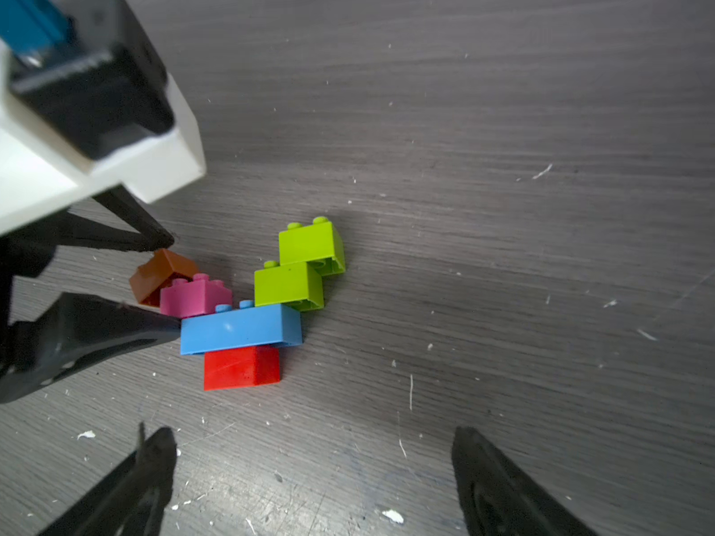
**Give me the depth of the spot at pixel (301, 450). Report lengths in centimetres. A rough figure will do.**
around 17cm

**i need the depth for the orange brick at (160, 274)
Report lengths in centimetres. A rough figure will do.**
around 17cm

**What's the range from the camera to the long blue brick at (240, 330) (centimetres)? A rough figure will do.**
around 16cm

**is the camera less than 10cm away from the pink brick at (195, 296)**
no

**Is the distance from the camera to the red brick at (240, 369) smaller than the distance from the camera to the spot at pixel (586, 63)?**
yes

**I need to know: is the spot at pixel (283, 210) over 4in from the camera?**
yes

